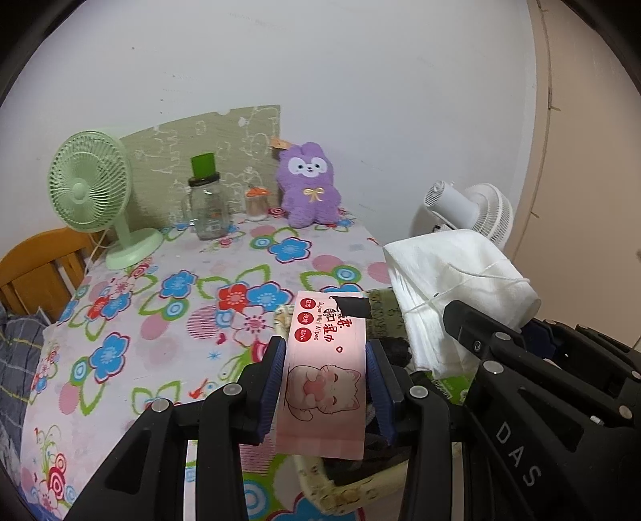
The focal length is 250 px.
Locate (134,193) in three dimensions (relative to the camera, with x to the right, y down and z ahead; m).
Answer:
(-0.507, -0.234, 0.490)

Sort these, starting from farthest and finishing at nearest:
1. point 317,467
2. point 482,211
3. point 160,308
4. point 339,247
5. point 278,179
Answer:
1. point 482,211
2. point 278,179
3. point 339,247
4. point 160,308
5. point 317,467

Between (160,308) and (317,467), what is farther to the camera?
(160,308)

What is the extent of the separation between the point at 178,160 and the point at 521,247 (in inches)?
52.91

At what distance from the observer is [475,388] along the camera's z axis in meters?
0.06

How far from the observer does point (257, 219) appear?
0.58 m

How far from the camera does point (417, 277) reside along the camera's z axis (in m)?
0.13

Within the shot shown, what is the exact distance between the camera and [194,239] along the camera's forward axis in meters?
0.51

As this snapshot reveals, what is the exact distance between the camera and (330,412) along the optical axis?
0.10m

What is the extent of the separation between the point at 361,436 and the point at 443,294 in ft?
0.27

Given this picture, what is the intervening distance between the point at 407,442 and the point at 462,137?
2.980 ft

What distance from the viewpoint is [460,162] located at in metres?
0.70

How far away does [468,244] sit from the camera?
0.410ft

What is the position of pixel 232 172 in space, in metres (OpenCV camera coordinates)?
(-0.232, -0.274, 0.560)

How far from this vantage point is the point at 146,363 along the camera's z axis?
0.25m

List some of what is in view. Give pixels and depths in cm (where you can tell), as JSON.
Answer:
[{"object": "purple plush bunny", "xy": [309, 188], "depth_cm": 51.4}, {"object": "green lid", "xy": [203, 165], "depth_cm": 41.7}, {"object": "green desk fan", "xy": [96, 192]}, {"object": "pale fabric storage basket", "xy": [317, 485], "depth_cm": 9.6}, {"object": "wooden chair", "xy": [36, 273]}, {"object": "small orange-capped jar", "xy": [257, 204], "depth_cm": 55.1}]

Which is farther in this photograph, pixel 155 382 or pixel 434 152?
pixel 434 152

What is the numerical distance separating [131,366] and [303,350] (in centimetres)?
28.9
